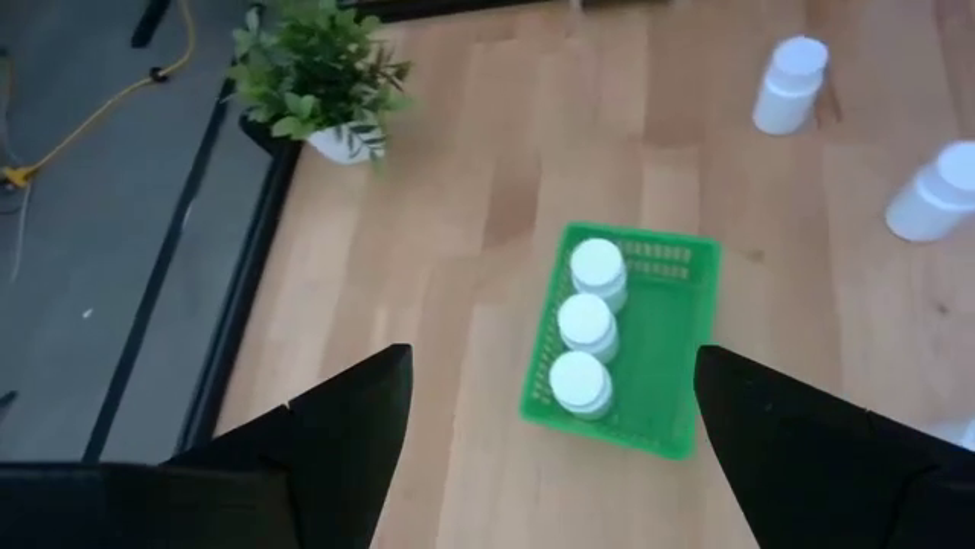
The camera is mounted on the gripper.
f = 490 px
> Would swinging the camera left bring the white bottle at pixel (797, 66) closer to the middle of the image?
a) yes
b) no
b) no
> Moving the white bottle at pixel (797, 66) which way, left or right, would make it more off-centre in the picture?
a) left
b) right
b) right
